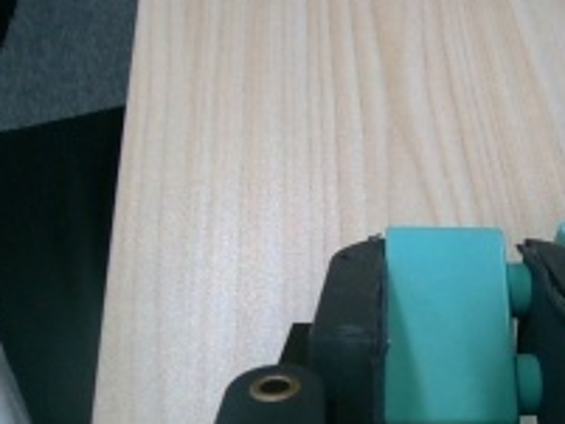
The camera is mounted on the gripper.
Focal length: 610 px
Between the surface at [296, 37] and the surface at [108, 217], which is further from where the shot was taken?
The surface at [108, 217]

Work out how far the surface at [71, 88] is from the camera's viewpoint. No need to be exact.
108 cm

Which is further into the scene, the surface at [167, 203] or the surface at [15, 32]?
The surface at [15, 32]

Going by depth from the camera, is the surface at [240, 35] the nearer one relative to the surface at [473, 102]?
No

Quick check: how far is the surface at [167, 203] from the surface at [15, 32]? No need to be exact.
116 cm

